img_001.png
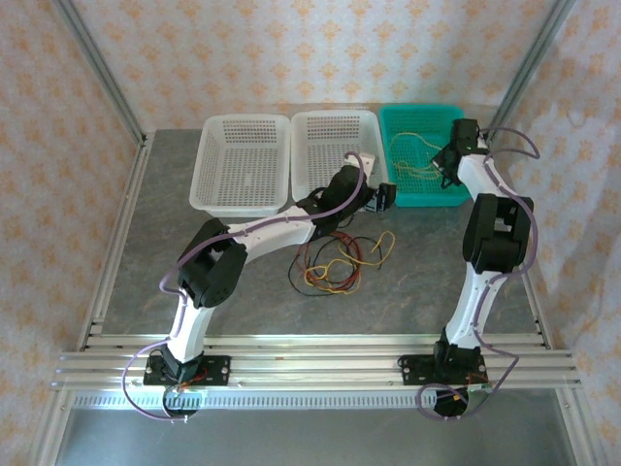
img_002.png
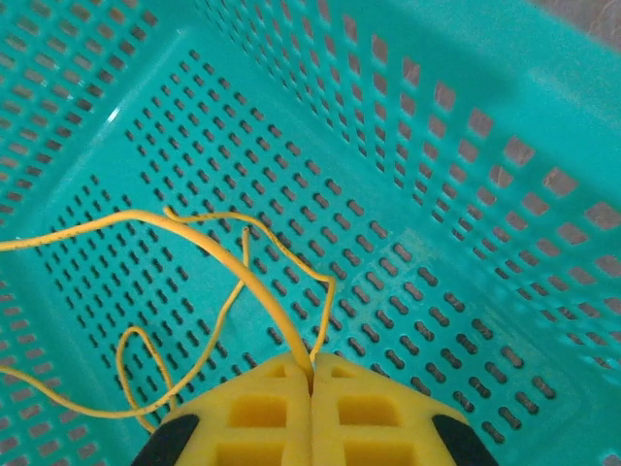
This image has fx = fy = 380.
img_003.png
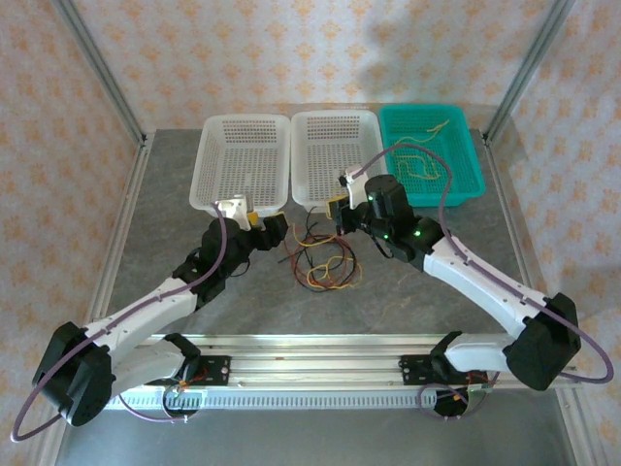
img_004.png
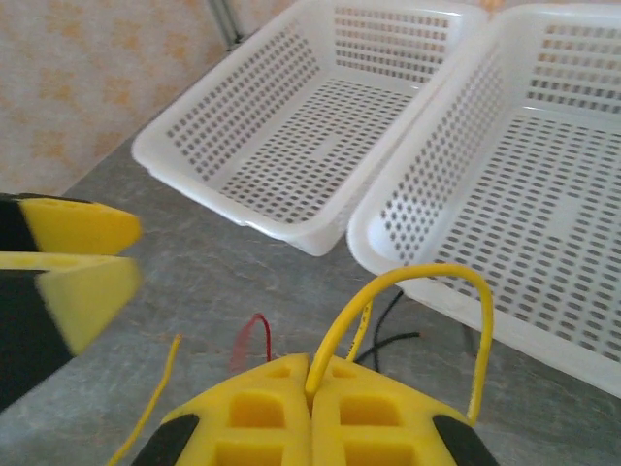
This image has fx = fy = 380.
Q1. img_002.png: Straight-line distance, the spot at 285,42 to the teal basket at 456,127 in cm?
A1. It's about 8.0 centimeters.

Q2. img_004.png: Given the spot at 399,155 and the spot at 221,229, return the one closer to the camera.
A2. the spot at 399,155

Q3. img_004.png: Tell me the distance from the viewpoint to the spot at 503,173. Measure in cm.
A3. 39.7 centimeters, roughly.

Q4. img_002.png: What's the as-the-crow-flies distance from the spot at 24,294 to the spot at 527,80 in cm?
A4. My estimate is 28.1 centimeters.

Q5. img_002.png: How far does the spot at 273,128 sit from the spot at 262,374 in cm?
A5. About 15.0 centimeters apart.

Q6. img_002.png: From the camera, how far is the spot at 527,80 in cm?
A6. About 6.8 centimeters from the camera.

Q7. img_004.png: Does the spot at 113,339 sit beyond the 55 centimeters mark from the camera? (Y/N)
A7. N

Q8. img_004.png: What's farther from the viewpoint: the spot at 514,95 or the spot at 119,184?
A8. The spot at 119,184 is further.

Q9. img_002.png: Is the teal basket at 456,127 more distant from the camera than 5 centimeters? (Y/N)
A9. Y

